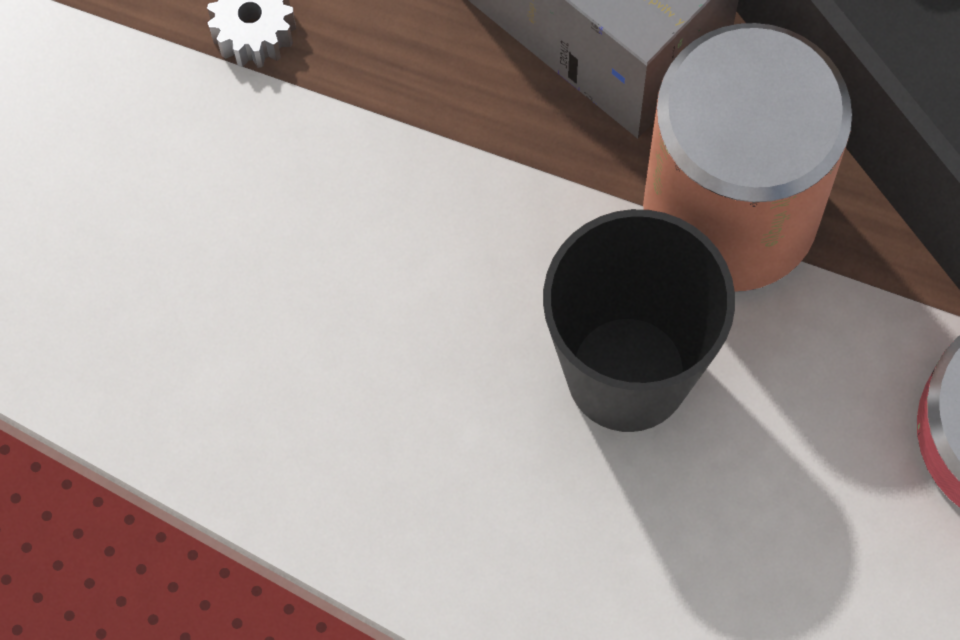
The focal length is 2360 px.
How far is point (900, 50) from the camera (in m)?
1.020
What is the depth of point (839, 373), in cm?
97.7
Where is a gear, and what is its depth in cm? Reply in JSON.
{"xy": [252, 35], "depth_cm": 101.1}
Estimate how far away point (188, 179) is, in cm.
100.9
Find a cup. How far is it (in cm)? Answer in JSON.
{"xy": [636, 314], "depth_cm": 97.7}
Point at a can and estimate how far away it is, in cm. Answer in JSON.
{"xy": [749, 145], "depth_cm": 89.1}
